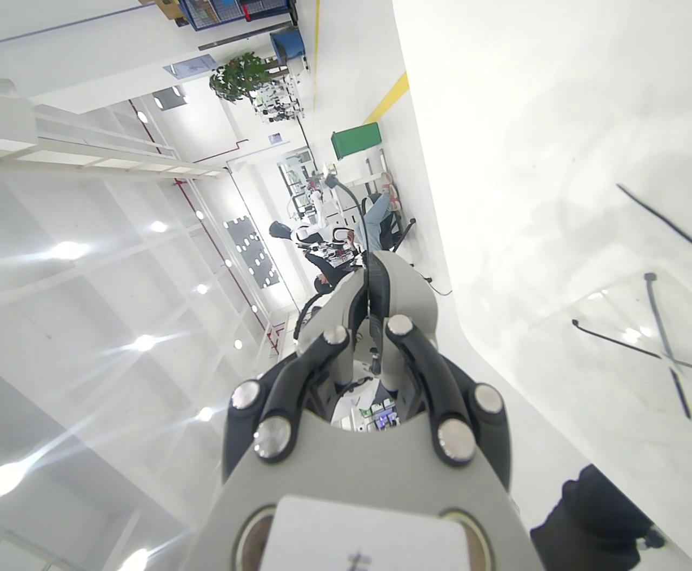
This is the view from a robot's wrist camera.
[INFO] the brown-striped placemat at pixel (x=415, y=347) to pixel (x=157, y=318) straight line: Not in the image
[INFO] pixel of the green bin: (x=357, y=141)
[INFO] potted plant pixel: (x=243, y=77)
